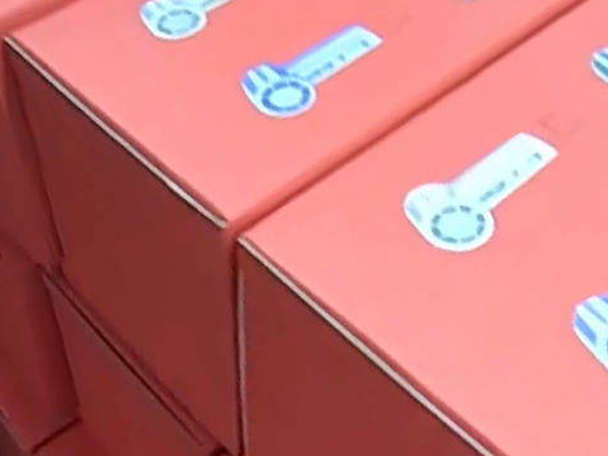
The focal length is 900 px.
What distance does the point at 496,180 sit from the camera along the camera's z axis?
0.524 ft

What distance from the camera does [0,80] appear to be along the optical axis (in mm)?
200

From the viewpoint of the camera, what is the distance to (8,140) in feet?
0.724

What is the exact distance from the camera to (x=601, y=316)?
141 millimetres

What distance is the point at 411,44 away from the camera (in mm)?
185

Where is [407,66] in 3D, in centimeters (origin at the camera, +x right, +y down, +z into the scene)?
(2.0, -3.2, 18.1)

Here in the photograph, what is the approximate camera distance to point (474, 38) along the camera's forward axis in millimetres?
187

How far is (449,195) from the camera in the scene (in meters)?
0.157

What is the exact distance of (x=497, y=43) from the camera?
7.33 inches

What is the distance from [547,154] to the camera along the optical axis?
165 millimetres
